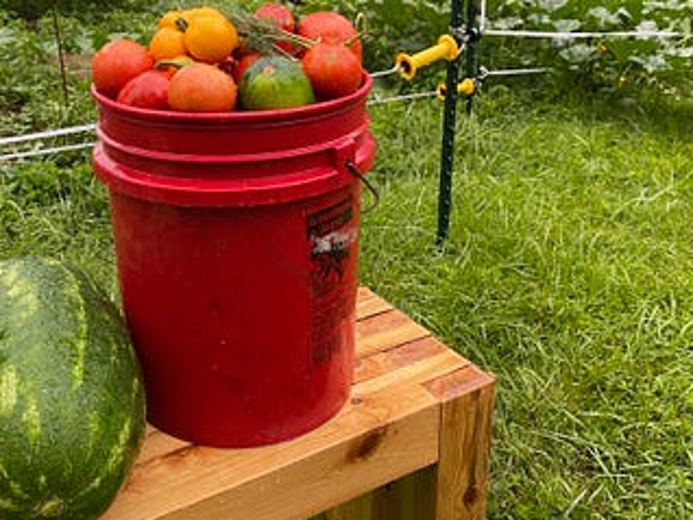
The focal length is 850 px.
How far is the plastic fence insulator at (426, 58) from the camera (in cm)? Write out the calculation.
Endpoints: (396, 70), (458, 42)
Real size: about 20.6 cm
Size in the image = sqrt((458 - 396)^2 + (70 - 42)^2) = 68 px
Distance from the camera = focal length * real size / size in the image = 850 * 20.6 / 68 = 257.5 cm
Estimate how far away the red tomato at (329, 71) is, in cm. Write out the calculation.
Endpoints: (320, 41), (346, 96)
Real size: about 9.7 cm
Size in the image = sqrt((346 - 320)^2 + (96 - 41)^2) = 61 px
Distance from the camera = focal length * real size / size in the image = 850 * 9.7 / 61 = 135.2 cm
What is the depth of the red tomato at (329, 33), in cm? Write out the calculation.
Endpoints: (298, 19), (361, 46)
Real size: about 12.2 cm
Size in the image = sqrt((361 - 298)^2 + (46 - 19)^2) = 69 px
Distance from the camera = focal length * real size / size in the image = 850 * 12.2 / 69 = 150.3 cm
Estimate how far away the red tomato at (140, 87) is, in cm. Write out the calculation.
Endpoints: (117, 98), (168, 98)
Real size: about 7.9 cm
Size in the image = 168 - 117 = 51 px
Distance from the camera = focal length * real size / size in the image = 850 * 7.9 / 51 = 131.7 cm
